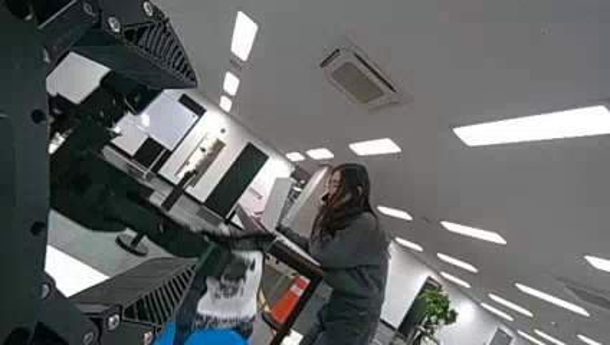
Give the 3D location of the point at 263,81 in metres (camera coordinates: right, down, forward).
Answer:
(-0.703, -1.401, 4.849)

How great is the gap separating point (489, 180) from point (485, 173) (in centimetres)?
14.5

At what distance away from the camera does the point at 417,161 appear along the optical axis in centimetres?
416.5

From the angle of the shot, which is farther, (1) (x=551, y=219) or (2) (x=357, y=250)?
(1) (x=551, y=219)

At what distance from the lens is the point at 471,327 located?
6580 mm

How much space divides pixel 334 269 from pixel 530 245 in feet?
13.209

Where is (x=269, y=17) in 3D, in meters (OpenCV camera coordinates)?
(-0.429, -1.668, 3.378)

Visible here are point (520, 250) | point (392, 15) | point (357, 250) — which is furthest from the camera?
point (520, 250)

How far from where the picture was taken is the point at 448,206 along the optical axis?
4758mm

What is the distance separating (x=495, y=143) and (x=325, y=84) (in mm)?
1999

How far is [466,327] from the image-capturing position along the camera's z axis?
258.42 inches

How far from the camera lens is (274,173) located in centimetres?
698.7

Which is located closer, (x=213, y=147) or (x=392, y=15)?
(x=392, y=15)

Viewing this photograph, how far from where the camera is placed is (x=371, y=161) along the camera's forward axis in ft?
16.681

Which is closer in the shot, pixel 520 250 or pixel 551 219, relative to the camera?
pixel 551 219

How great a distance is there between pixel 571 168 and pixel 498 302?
17.364ft

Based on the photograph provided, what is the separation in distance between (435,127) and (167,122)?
5.226m

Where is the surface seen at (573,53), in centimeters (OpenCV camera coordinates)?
(156.8, -69.8, 184.0)

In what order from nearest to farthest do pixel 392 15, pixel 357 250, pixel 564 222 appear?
pixel 357 250 < pixel 392 15 < pixel 564 222

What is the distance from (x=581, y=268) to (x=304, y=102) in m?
4.279

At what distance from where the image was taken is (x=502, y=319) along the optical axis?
678.3 centimetres

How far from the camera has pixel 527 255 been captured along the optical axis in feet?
14.855

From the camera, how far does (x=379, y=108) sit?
3.632 meters
